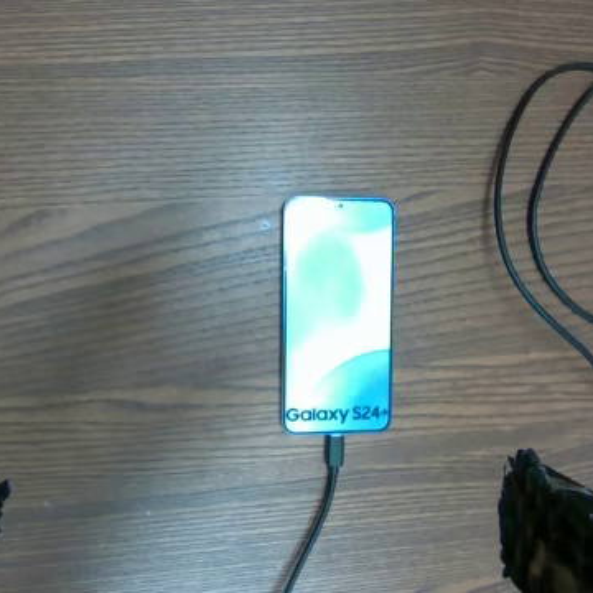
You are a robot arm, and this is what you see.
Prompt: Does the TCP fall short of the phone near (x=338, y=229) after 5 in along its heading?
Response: Yes.

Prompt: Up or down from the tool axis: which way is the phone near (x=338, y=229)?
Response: Down.

